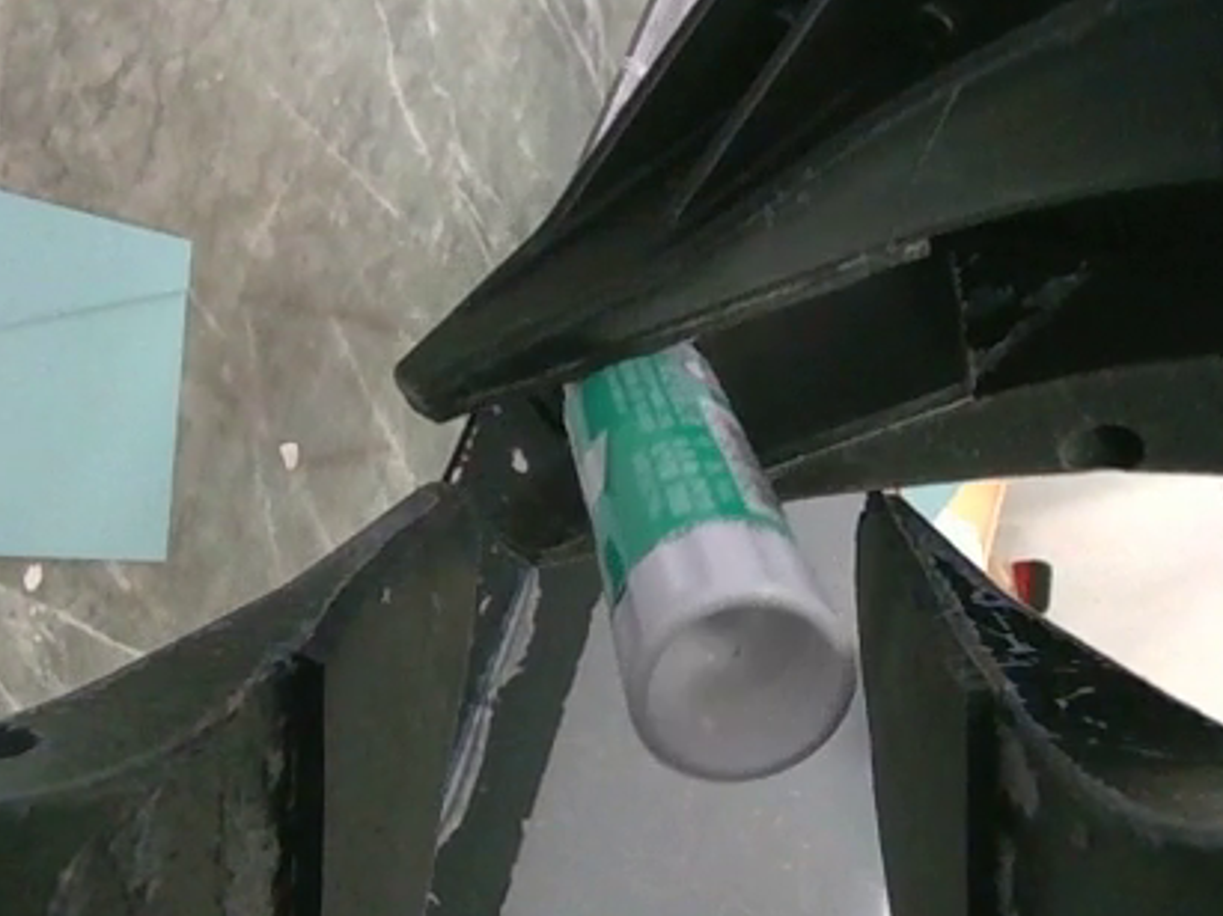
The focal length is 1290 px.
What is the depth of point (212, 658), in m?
0.09
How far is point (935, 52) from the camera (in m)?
0.16
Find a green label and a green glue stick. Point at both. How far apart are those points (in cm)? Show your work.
Green label: at (671, 474), depth ~ 12.3 cm
Green glue stick: at (733, 643), depth ~ 10.4 cm
Offset across the image ~ 1.3 cm
Depth offset = 12.3 - 10.4 = 1.9 cm
Distance = sqrt(offset across the image**2 + depth offset**2) = sqrt(1.3**2 + 1.9**2) = 2.3 cm
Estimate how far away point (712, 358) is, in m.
0.17
